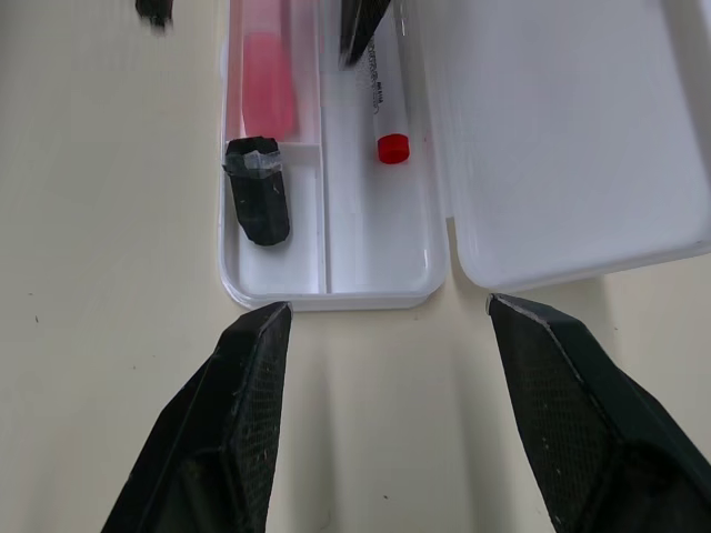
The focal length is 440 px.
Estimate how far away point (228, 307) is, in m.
0.158
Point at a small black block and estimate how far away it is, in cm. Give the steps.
Location: (257, 189)
Opposite edges: (248, 138), (263, 246)
Apparent size = √((263 − 248)² + (246 − 138)²) = 109 px
Physical size ≈ 3.9 cm
Distance from the camera = focal length × physical size ÷ apparent size = 440 × 3.9 ÷ 109 = 15.7 cm
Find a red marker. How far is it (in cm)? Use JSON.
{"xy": [383, 106], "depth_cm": 18.6}
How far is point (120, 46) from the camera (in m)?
0.180
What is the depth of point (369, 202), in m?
0.176
